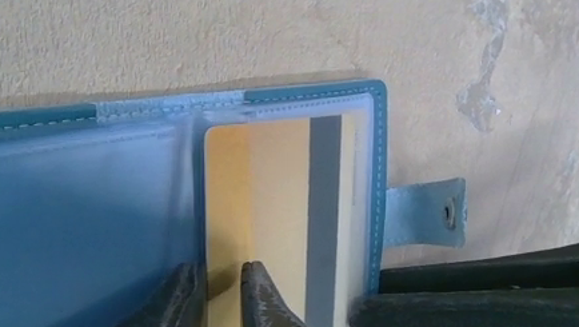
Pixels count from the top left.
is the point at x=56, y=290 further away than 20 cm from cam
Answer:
no
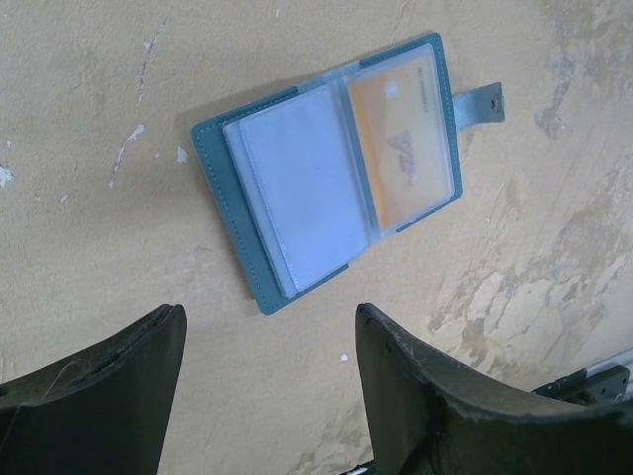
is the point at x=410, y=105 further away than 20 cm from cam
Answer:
yes
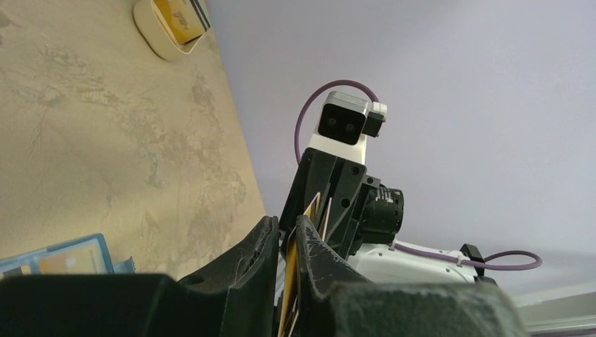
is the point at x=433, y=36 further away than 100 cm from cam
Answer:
no
